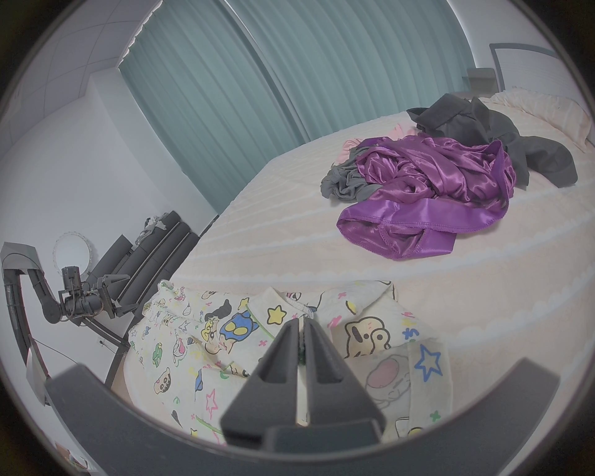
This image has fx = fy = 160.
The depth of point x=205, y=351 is 6 inches.
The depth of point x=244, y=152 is 60 inches.
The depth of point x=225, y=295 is 10 inches.
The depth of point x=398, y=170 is 8 inches.
